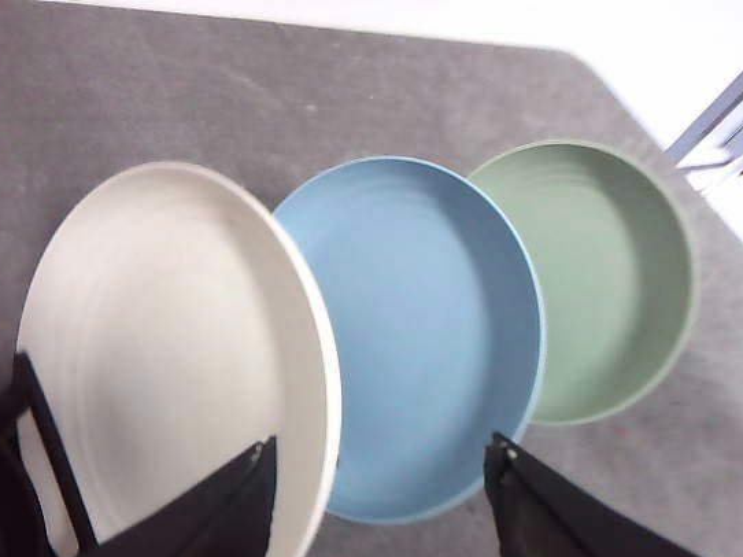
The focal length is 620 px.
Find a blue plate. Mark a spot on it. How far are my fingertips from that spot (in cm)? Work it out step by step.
Where the fingertips would meet: at (383, 456), depth ~ 13.3 cm
Blue plate: at (422, 270), depth ~ 35.4 cm
Forward = object depth - fingertip depth = 35.4 - 13.3 = 22.1 cm
Right of the fingertips ~ 2.2 cm
Down from the fingertips ~ -6.1 cm
Distance = sqrt(forward**2 + right**2 + down**2) = sqrt(22.1**2 + 2.2**2 + (-6.1)**2) = 23.0 cm
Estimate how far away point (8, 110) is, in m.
0.456
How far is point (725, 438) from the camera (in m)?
0.594
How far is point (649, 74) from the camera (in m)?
1.120
